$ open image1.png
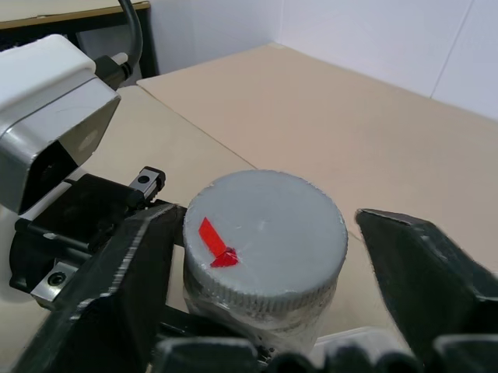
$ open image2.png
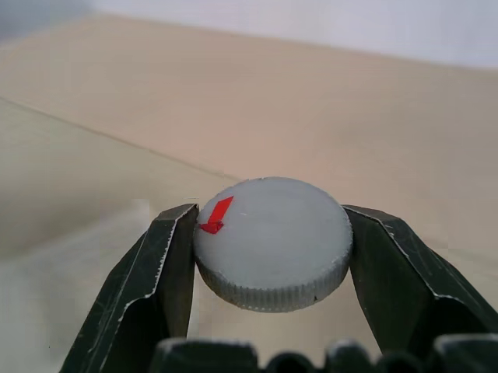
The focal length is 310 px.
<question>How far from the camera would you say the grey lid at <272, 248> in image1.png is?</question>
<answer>about 8.4 centimetres</answer>
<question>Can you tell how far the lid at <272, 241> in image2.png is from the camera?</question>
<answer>about 8.5 centimetres</answer>
